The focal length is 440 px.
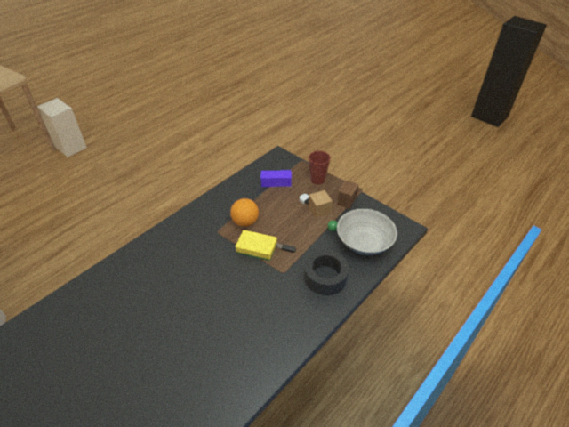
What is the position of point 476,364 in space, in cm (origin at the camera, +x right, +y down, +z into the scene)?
(73.0, 57.2, 168.0)

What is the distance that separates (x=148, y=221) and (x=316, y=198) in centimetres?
117.1

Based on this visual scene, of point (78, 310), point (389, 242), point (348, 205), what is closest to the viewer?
point (78, 310)

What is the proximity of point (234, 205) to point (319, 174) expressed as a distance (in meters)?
0.31

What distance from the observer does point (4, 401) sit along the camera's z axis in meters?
0.95

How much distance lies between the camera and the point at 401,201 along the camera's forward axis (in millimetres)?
2313

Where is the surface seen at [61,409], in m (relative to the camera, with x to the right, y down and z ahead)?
(-0.472, 0.416, 0.939)

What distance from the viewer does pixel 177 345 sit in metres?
1.04

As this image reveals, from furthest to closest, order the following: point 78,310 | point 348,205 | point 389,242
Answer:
point 348,205
point 389,242
point 78,310

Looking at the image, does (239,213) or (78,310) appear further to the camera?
(239,213)

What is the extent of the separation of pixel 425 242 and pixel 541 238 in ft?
1.86

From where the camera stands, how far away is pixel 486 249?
6.835 ft

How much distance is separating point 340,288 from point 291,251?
181mm

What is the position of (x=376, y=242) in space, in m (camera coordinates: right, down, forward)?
(0.264, 0.083, 1.270)

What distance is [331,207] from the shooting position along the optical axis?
1336 mm

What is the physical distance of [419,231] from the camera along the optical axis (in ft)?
4.28

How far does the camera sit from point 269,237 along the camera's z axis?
1245 millimetres

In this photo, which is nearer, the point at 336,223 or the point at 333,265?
the point at 333,265

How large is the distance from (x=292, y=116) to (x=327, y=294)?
1.93 metres

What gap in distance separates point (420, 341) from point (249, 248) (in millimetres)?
923

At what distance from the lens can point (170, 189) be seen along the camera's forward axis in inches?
93.45

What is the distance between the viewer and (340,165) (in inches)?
99.38

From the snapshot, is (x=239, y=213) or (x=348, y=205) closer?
(x=239, y=213)
